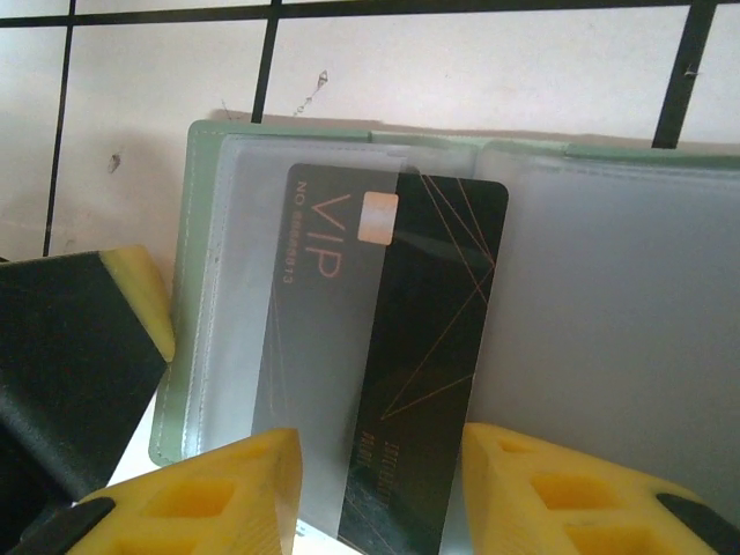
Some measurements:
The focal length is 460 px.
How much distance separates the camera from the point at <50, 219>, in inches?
Approximately 7.1 in.
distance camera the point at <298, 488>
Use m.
Around 0.092 m.
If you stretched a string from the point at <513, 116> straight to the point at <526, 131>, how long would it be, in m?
About 0.004 m apart.
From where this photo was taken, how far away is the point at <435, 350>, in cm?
It's 9.6 cm away.
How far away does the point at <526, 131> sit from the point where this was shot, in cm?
Approximately 9.5 cm.
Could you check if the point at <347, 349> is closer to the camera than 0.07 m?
no
